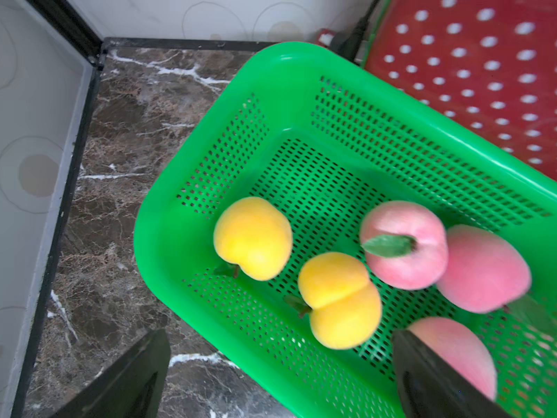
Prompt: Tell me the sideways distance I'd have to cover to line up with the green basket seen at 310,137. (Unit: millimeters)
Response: right 42 mm

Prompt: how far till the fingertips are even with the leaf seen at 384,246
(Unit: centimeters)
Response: ~11.4 cm

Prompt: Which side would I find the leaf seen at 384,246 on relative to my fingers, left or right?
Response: right

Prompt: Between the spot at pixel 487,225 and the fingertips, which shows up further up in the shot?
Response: the spot at pixel 487,225

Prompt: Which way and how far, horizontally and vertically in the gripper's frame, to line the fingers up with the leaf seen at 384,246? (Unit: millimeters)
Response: right 97 mm and down 37 mm

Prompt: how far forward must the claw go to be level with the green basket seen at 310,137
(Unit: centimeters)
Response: ~25.4 cm

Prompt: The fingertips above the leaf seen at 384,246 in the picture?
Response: no

